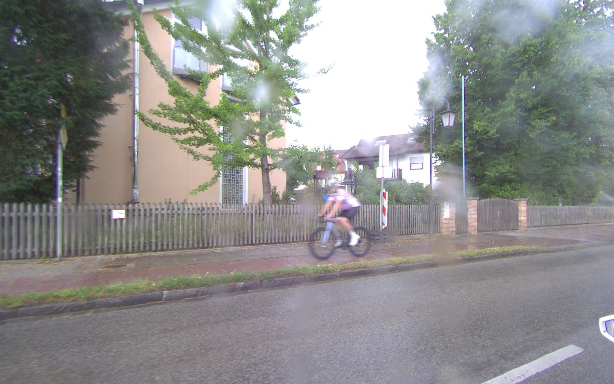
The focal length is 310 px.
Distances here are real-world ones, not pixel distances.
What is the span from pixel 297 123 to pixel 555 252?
8158mm

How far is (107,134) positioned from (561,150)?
1873cm

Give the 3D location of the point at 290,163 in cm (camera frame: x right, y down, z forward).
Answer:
(-59, -93, 996)

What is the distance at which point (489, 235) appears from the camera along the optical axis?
11.7m

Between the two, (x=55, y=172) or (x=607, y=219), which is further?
(x=607, y=219)

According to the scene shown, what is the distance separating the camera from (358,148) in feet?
126

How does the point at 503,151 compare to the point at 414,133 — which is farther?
the point at 414,133

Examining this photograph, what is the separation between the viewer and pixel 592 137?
16624mm

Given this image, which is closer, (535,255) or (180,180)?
(535,255)

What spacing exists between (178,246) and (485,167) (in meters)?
13.7

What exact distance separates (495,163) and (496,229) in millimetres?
2900

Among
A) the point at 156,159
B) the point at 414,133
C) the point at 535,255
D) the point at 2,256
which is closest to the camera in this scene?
the point at 2,256

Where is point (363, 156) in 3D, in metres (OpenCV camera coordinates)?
(6.60, -4.37, 38.27)

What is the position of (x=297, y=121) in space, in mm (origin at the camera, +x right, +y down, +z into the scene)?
(-349, -2108, 9495)

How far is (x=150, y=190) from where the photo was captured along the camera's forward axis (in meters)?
12.7

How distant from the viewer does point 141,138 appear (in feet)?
40.9

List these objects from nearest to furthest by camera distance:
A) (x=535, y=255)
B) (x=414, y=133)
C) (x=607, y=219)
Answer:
(x=535, y=255) < (x=414, y=133) < (x=607, y=219)

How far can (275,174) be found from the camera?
18.7m

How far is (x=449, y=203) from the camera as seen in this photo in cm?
1201

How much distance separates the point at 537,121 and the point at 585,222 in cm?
932

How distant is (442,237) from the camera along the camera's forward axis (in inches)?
435

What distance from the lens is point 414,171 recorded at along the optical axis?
35.1 metres

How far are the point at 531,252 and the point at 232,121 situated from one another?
8.86m
